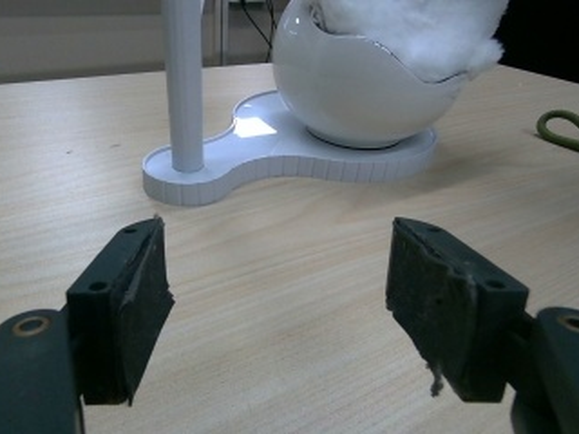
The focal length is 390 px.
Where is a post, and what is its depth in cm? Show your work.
Location: (185, 82)
Endpoints: (167, 86), (201, 86)
Span in pixels = 201 − 167 = 34 px
Real span ≈ 1.9 cm
Depth = focal length × real span / span in pixels = 390 × 1.9 / 34 = 21.8 cm
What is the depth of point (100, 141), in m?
0.30
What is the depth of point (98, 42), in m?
1.38
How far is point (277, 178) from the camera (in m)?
0.27
